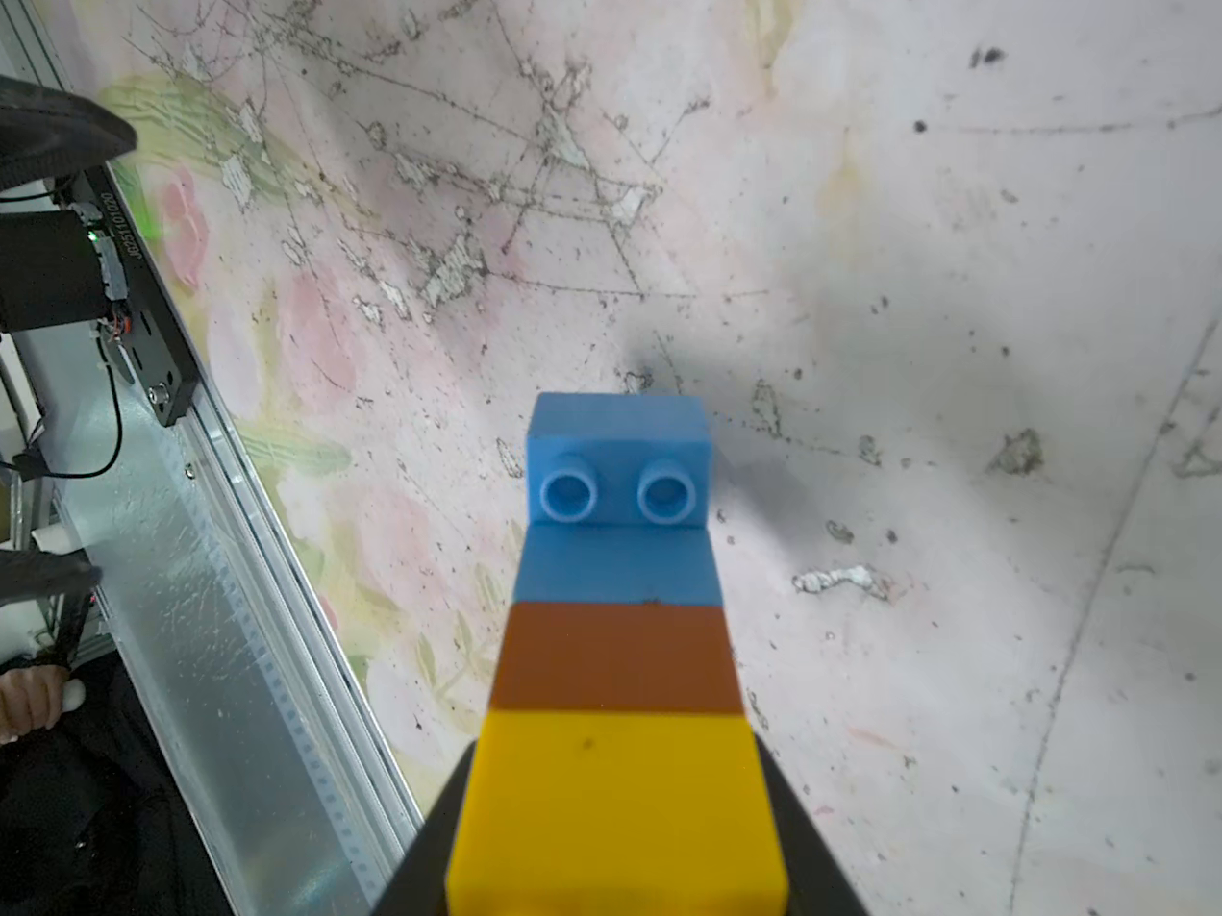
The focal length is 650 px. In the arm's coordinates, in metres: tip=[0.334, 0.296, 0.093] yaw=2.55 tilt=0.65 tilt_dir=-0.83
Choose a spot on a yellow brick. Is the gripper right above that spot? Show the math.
Yellow brick: at (615, 845)
Spot straight below the gripper: (805, 546)
Offset right in the picture ≈ 0.016 m, after correcting for the viewing angle (in raw pixels, the point is left of the landing spot)
Offset up in the picture ≈ 0.019 m, after correcting for the viewing angle (in raw pixels, the point is below the landing spot)
Picture right, in the arm's axes = (cos(yaw), sin(yaw)) = (cos(2.55), sin(2.55)) = (-0.830, 0.558)
Picture up, in the arm's axes = (-sin(yaw), cos(yaw)) = (-0.558, -0.830)
Move = offset right * picture right + offset up * picture up = 0.016 * (-0.830, 0.558) + 0.019 * (-0.558, -0.830) = (-0.024, -0.007) m
New position = tip + move = (0.334, 0.296) + (-0.024, -0.007) = (0.310, 0.289) m
Length of the move = sqrt((-0.024)^2 + (-0.007)^2) = 0.025 m
Lined up (within 0.02 m)? 0.025 >= 0.02, so no
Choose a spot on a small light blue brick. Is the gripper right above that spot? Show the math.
Small light blue brick: at (603, 440)
Spot straight below the gripper: (805, 546)
Offset right in the picture ≈ -0.018 m
Offset up in the picture ≈ 0.039 m
Picture right, in the arm's axes = (cos(yaw), sin(yaw)) = (cos(2.55), sin(2.55)) = (-0.830, 0.558)
Picture up, in the arm's axes = (-sin(yaw), cos(yaw)) = (-0.558, -0.830)
Move = offset right * picture right + offset up * picture up = -0.018 * (-0.830, 0.558) + 0.039 * (-0.558, -0.830) = (-0.007, -0.042) m
New position = tip + move = (0.334, 0.296) + (-0.007, -0.042) = (0.327, 0.254) m
Length of the move = sqrt((-0.007)^2 + (-0.042)^2) = 0.043 m
Lined up (within 0.02 m)? 0.043 >= 0.02, so no
